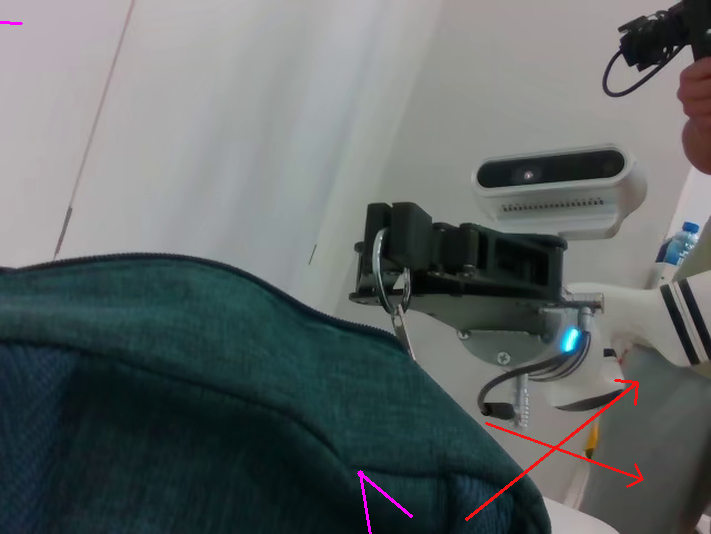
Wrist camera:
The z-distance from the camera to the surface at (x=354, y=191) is 4.1 ft.
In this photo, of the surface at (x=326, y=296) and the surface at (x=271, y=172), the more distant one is the surface at (x=326, y=296).
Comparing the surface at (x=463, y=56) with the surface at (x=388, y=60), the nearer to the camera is the surface at (x=388, y=60).
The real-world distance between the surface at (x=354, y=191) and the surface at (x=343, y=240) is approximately 0.3 ft.
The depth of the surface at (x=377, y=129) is 4.1 ft.
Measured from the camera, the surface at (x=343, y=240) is 4.3 ft away.
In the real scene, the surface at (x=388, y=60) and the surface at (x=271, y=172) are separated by 1.3 ft, point to point.
